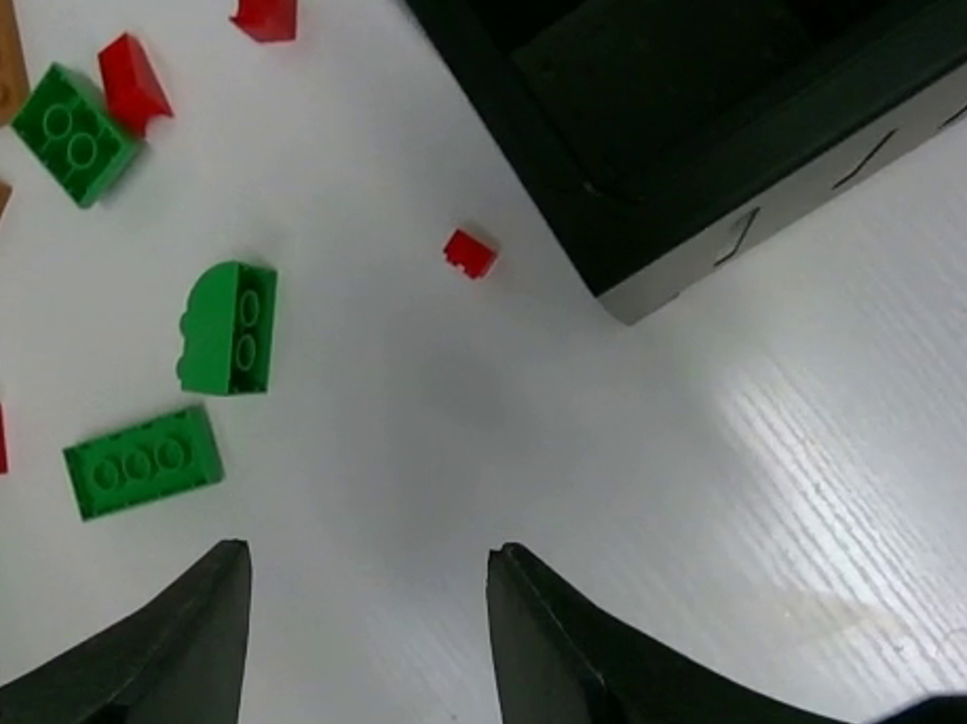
Operator: If the green lego at (64,123) were turned to face toward the green brick at (229,313), which way would it face in the image, left or right?
A. right
B. left
Robot: A
Operator: If you flipped this picture across its vertical axis, on which side of the green brick at (229,313) would the green lego at (64,123) be: left or right?
A. right
B. left
Robot: A
Operator: Sweeping a ruler's edge bottom-to-top across the picture, which object does it meet first, the green lego at (64,123) or the green brick at (229,313)?
A. the green lego
B. the green brick
Robot: B
